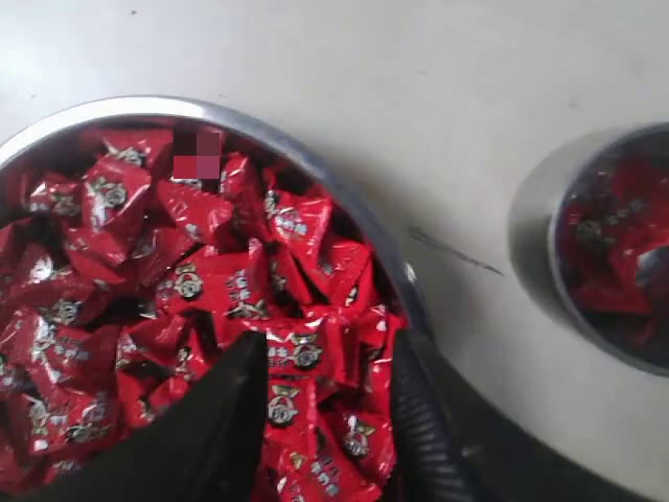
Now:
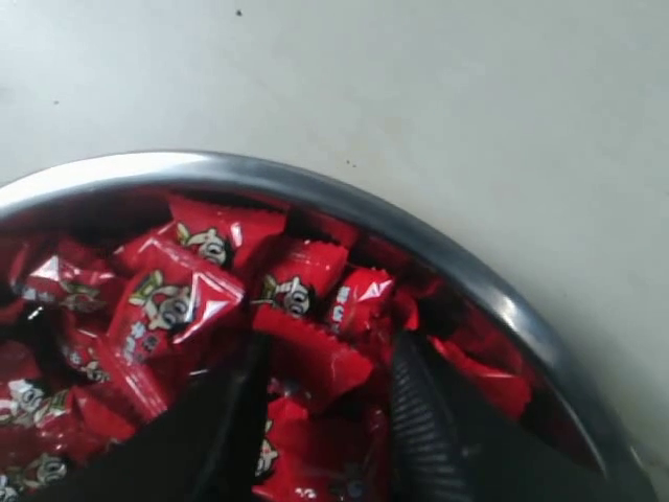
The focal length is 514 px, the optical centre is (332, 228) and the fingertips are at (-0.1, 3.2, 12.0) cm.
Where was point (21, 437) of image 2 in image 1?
[43, 288]
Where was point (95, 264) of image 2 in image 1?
[67, 180]
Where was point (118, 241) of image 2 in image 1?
[82, 170]
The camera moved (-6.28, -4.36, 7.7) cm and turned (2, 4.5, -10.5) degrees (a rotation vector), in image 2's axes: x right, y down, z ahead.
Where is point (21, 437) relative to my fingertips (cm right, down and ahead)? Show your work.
Same point in image 1: (43, 288)
Lens distortion: small
Without the rotation = (43, 288) rotated by (-2, -4.5, 10.5) degrees = (-22, 249)
Disparity in y = 249 − 437 = -188 px
Pixels from centre = 249 − 228 = 21 px
Depth = (focal length × move down − pixels from centre × move ahead) ÷ disparity = (514 × (-4.36) − 21 × 7.7) ÷ (-188) = (-2241.04 − 161.7) ÷ (-188) = -2402.74 ÷ (-188) = 12.8 cm
Right of the camera = (x − centre x) × depth ÷ focal length = (21 − 332) × 12.8 ÷ 514 = -7.7 cm
Down from the camera = (y − centre y) × depth ÷ focal length = (437 − 228) × 12.8 ÷ 514 = 5.2 cm
Offset = (right, down, depth) − fingertips = (-7.7, 5.2, 12.8) − (-0.1, 3.2, 12.0) = (-7.6, 2.0, 0.8) cm
Is that point where the fingertips would close? no
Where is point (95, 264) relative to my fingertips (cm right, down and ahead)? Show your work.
Same point in image 1: (67, 180)
Lens distortion: small
Without the rotation = (67, 180) rotated by (-2, -4.5, 10.5) degrees = (28, 143)
Disparity in y = 143 − 264 = -121 px
Pixels from centre = 143 − 228 = -85 px
Depth = (focal length × move down − pixels from centre × move ahead) ÷ disparity = (514 × (-4.36) − (-85) × 7.7) ÷ (-121) = (-2241.04 − (-654.5)) ÷ (-121) = -1586.54 ÷ (-121) = 13.1 cm
Right of the camera = (x − centre x) × depth ÷ focal length = (95 − 332) × 13.1 ÷ 514 = -6.0 cm
Down from the camera = (y − centre y) × depth ÷ focal length = (264 − 228) × 13.1 ÷ 514 = 0.9 cm
Offset = (right, down, depth) − fingertips = (-6.0, 0.9, 13.1) − (-0.1, 3.2, 12.0) = (-5.9, -2.3, 1.1) cm
Is that point where the fingertips would close? no
